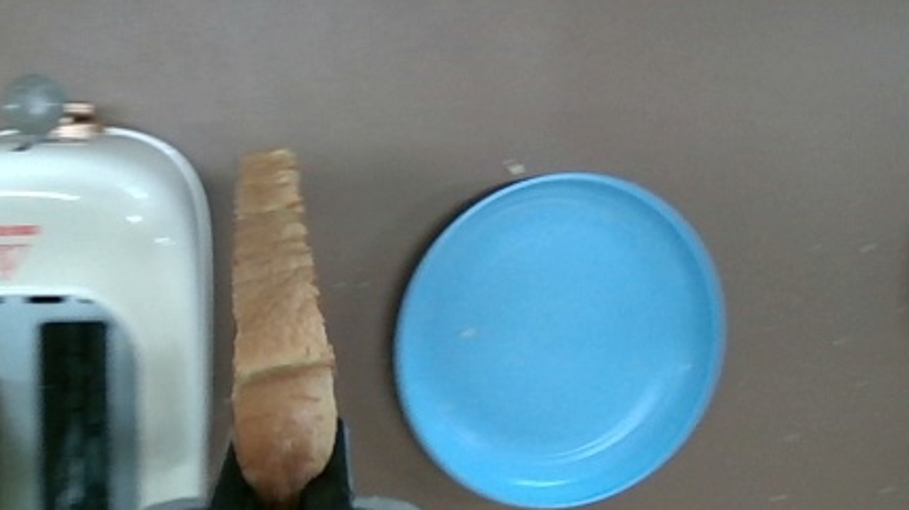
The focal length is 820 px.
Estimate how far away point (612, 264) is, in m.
0.491
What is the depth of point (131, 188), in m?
0.297
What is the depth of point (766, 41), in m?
0.510
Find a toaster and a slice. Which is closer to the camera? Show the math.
Toaster: at (7, 266), depth: about 28.4 cm
Slice: at (283, 317), depth: about 15.1 cm
Comparison: 15.1 < 28.4
Answer: slice
